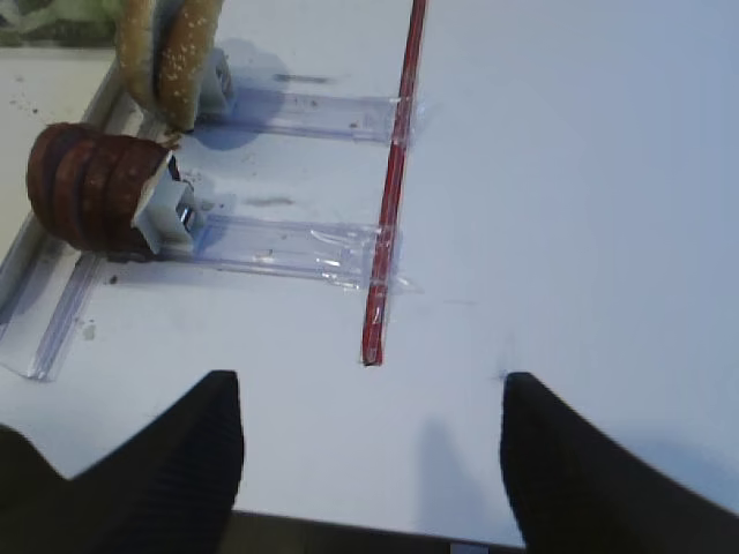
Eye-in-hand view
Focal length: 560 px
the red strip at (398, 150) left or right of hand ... Right.
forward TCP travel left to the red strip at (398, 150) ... 26.9 centimetres.
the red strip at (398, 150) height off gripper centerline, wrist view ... 0.5 centimetres up.
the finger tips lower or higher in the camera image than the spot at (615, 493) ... Higher.
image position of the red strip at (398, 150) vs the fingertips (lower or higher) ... Higher.
